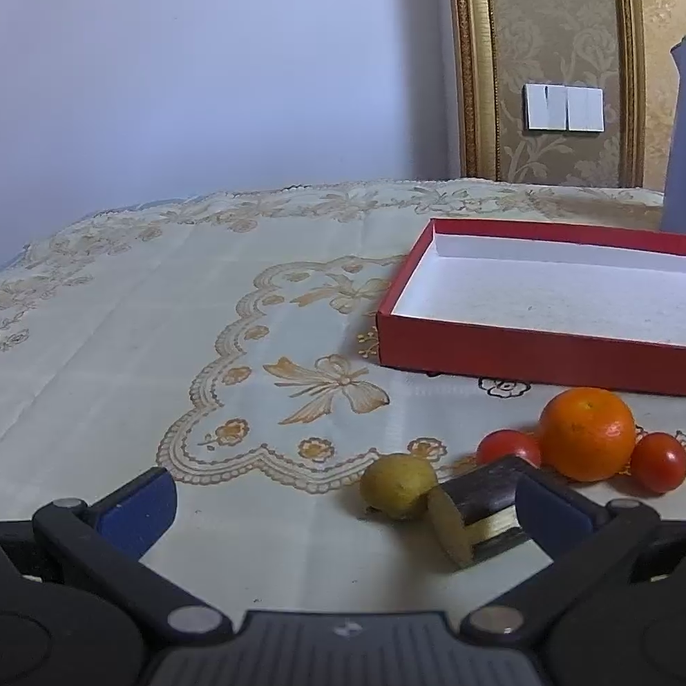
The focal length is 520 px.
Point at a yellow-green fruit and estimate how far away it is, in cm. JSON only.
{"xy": [396, 482], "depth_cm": 18.8}
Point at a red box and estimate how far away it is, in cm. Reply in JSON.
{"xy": [654, 311], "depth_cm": 32.6}
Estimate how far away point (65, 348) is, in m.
0.36
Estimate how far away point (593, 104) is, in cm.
85.2
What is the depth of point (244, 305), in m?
0.39
